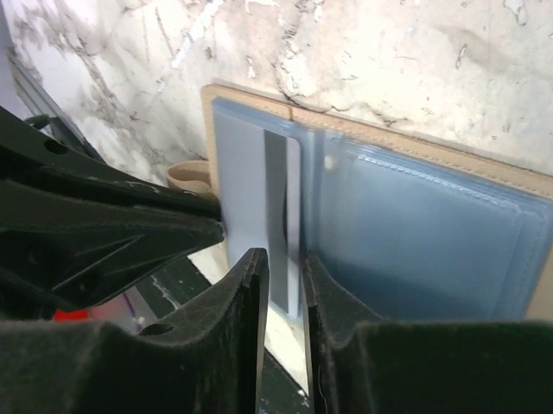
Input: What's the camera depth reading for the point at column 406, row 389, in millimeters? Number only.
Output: 29
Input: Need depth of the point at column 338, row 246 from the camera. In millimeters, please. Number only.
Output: 138
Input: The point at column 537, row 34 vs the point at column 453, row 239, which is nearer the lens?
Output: point at column 537, row 34
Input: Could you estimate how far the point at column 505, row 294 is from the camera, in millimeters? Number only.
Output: 95
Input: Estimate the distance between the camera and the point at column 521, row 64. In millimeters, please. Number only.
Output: 79
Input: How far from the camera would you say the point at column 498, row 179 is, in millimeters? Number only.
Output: 89
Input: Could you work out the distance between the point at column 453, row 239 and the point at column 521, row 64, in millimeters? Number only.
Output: 47
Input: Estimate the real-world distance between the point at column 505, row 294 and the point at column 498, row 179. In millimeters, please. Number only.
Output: 31
